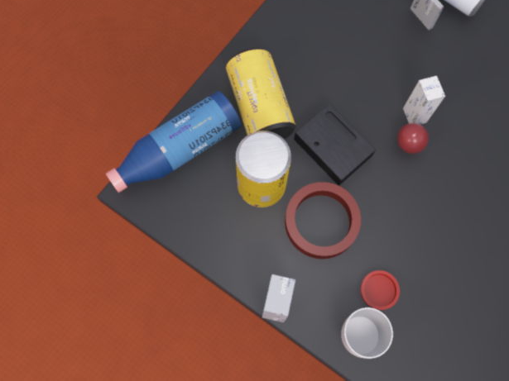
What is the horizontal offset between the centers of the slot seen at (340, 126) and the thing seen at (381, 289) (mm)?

226 millimeters

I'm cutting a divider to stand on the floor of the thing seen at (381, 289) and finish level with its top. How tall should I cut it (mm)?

8 millimeters

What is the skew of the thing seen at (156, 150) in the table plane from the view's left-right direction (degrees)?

35°

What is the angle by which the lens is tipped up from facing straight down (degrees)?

16°

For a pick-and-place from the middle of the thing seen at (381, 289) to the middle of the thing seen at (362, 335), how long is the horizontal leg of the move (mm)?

63 millimeters

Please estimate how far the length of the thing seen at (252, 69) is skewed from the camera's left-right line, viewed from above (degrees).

73°

